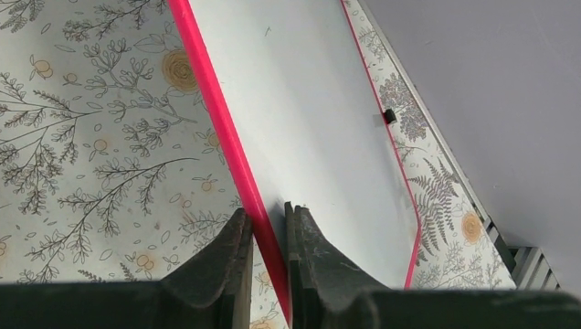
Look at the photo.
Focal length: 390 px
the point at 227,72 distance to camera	14.1 centimetres
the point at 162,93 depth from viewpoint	32.7 centimetres
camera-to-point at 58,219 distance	27.2 centimetres
